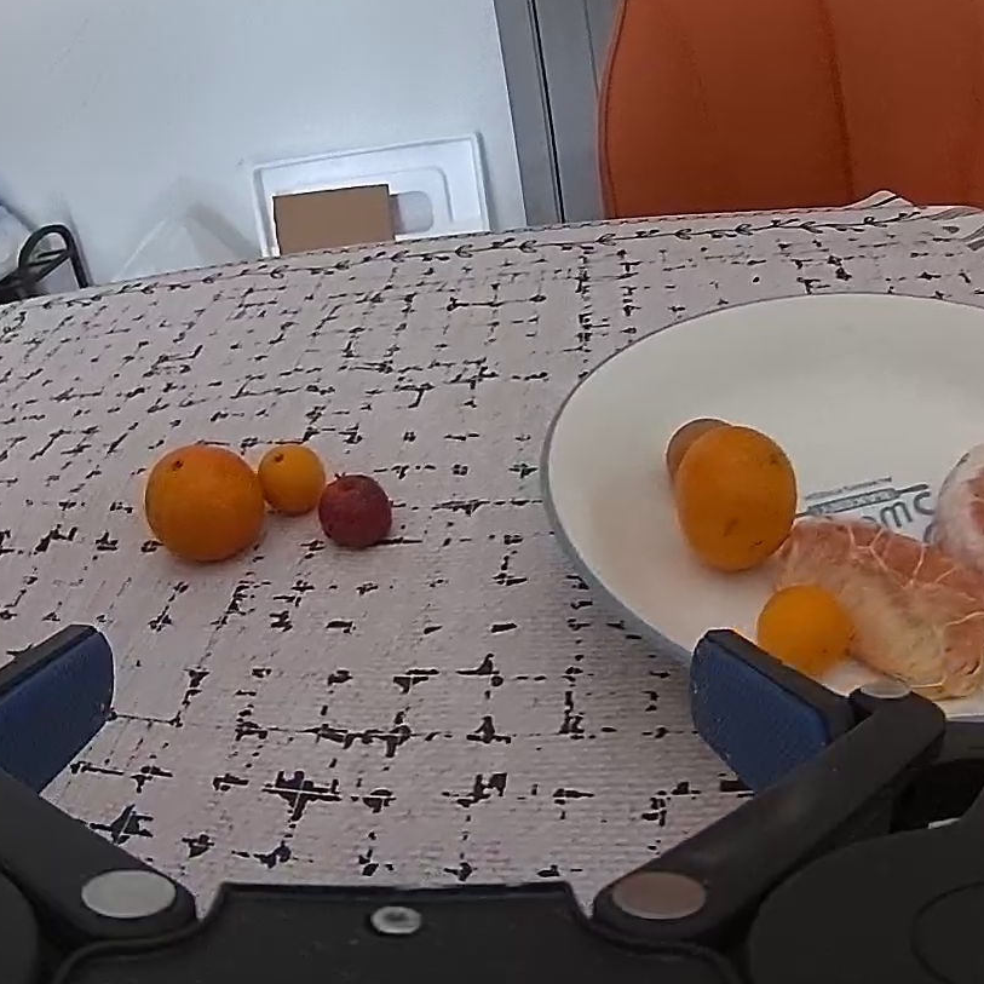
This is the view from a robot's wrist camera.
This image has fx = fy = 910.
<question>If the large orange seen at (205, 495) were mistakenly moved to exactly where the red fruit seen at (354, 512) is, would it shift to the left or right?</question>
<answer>right</answer>
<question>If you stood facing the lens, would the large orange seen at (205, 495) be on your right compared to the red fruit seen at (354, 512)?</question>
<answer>yes</answer>
